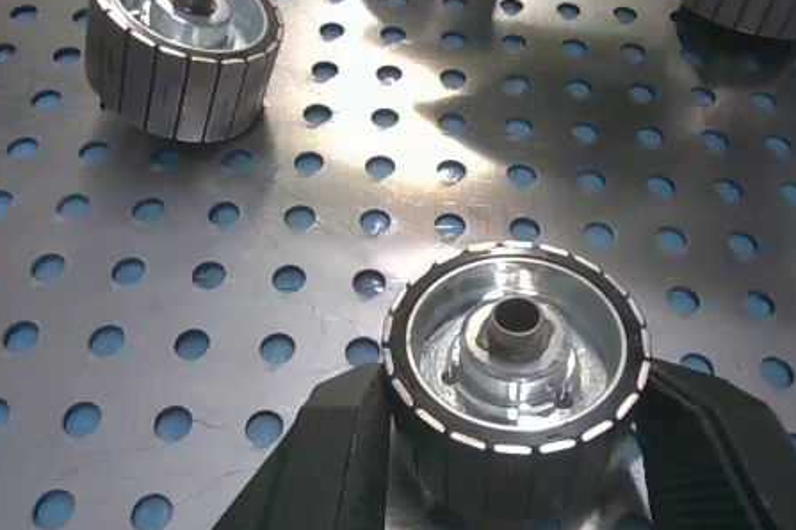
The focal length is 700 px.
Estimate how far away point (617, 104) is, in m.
0.16
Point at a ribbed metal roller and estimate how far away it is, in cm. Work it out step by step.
Location: (182, 34)
Opposite edges: (88, 17), (271, 69)
Size in the image = sqrt((271 - 88)^2 + (69 - 17)^2) = 190 px
True size ≈ 3.3 cm
Distance = focal length * true size / size in the image = 700 * 3.3 / 190 = 12.2 cm
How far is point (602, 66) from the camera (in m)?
0.17
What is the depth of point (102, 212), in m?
0.14
